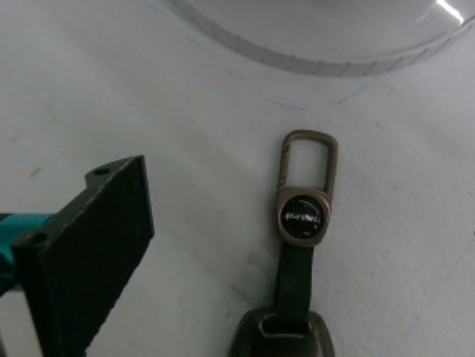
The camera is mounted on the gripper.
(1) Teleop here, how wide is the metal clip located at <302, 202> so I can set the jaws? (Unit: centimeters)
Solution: roughly 2.0 cm
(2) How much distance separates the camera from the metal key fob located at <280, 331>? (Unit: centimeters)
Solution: roughly 12.3 cm
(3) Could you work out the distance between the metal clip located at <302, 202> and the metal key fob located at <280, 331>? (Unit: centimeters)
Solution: roughly 4.5 cm
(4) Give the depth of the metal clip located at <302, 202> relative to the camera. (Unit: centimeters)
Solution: roughly 13.3 cm
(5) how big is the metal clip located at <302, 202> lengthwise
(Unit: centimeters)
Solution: roughly 4.3 cm
